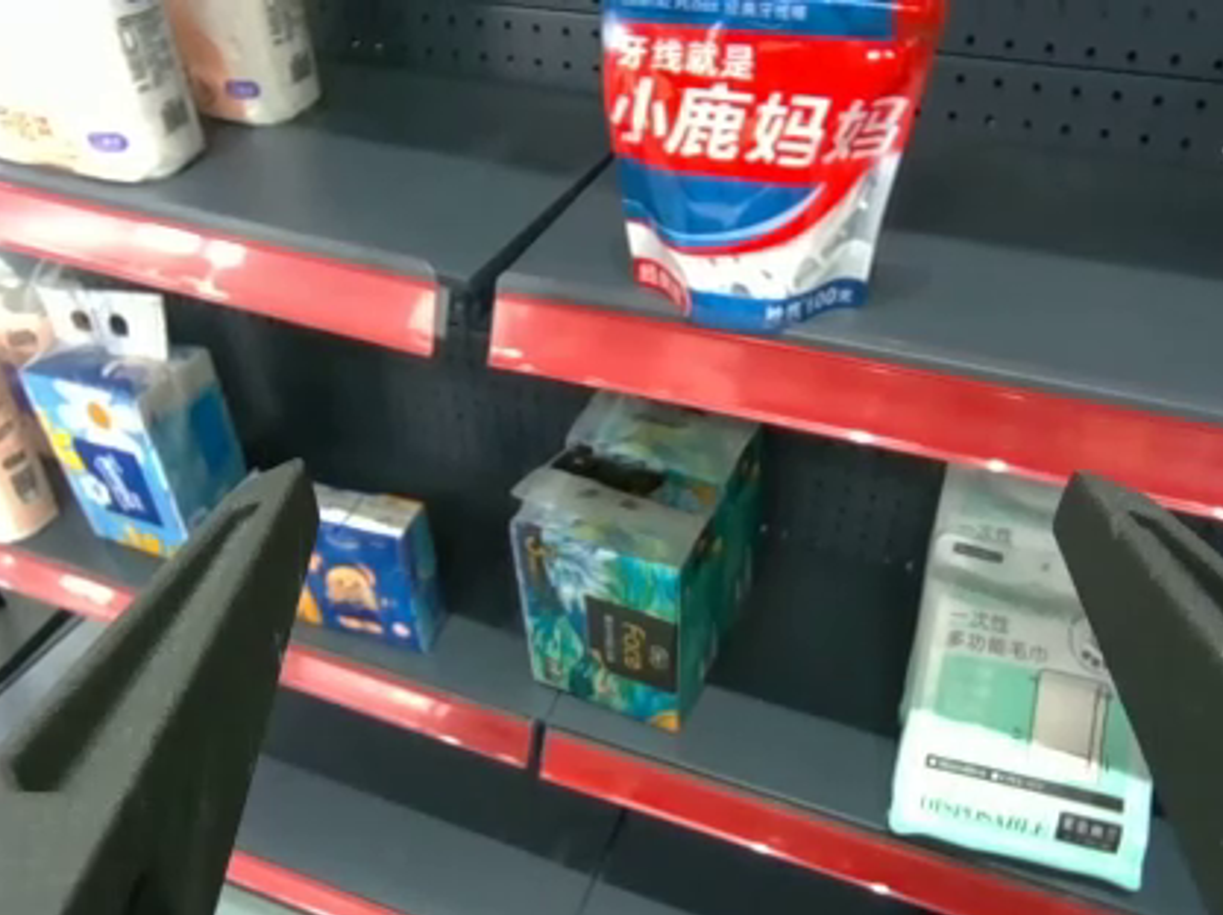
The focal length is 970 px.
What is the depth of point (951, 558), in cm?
74.9
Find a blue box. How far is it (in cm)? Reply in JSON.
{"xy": [371, 588], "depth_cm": 76.9}
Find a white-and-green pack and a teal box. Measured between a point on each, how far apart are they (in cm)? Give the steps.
White-and-green pack: pixel (1022, 775), depth ≈ 68.6 cm
Teal box: pixel (136, 414), depth ≈ 76.1 cm
Gap in the image plane ≈ 72.2 cm
Depth gap = 76.1 - 68.6 = 7.5 cm
Straight-line distance = √(gap in the image plane² + depth gap²) = √(72.2² + 7.5²) = 72.6 cm
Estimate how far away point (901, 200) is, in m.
0.592
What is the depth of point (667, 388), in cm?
49.4
